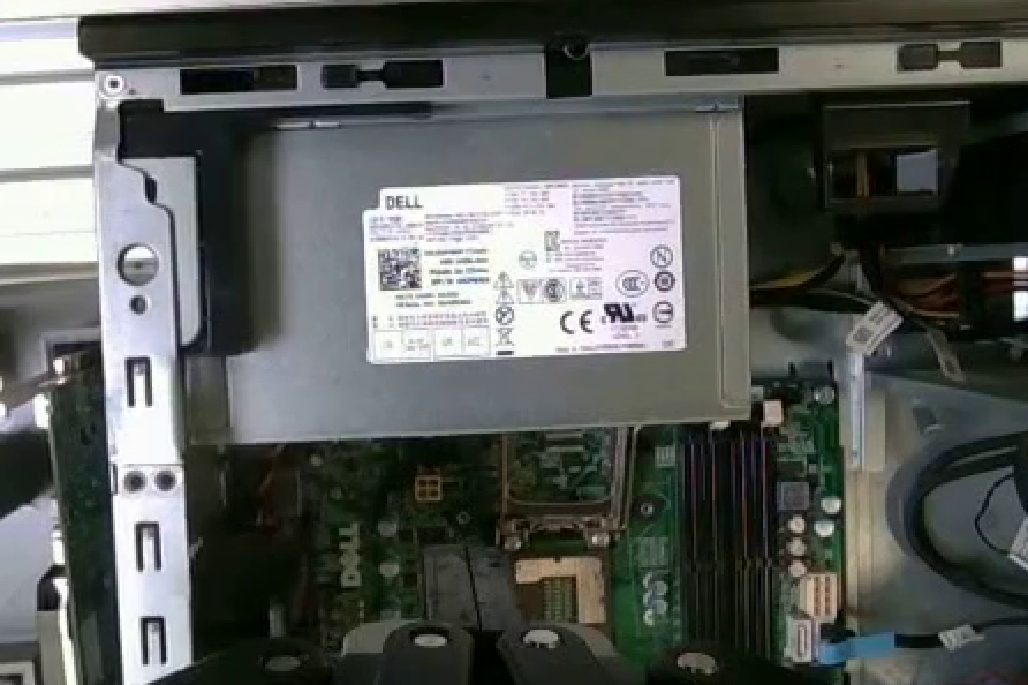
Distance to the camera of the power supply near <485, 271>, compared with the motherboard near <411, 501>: closer.
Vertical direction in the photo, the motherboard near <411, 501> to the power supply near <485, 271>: up.
